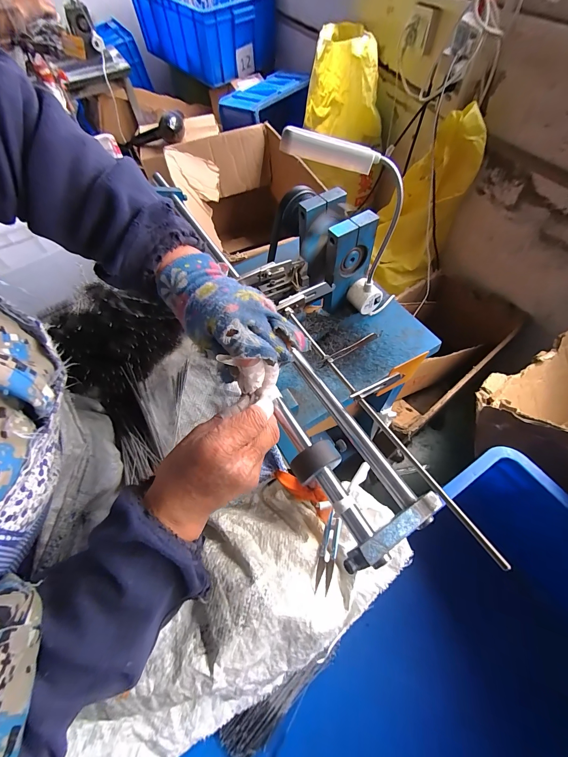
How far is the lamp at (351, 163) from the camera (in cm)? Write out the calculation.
Opposite edges: (289, 126), (371, 315)
Physical size ≈ 23.9 cm
Size in pixels = √((371 − 289)² + (315 − 126)²) = 206 px
Focal length ≈ 310 px
Depth = focal length × physical size ÷ size in pixels = 310 × 23.9 ÷ 206 = 36.0 cm
